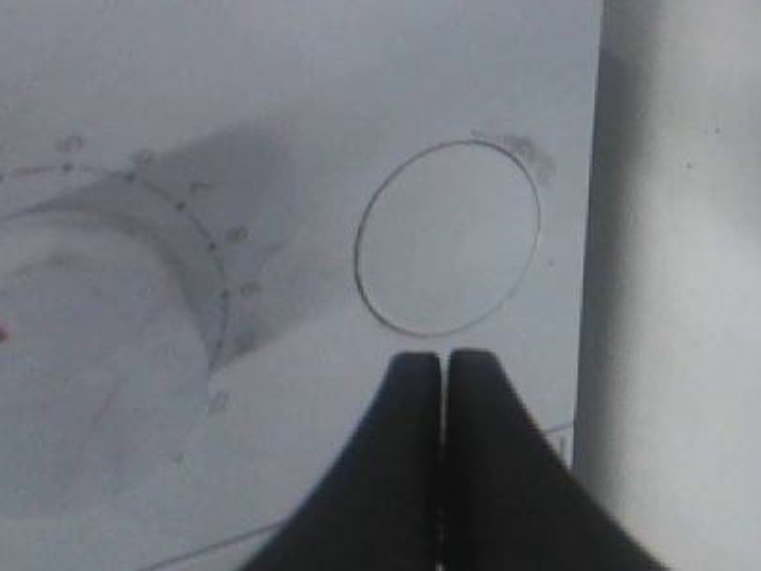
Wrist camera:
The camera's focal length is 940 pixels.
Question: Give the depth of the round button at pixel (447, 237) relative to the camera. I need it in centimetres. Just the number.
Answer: 15.9

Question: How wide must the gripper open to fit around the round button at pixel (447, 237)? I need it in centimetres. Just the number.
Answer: 3.6

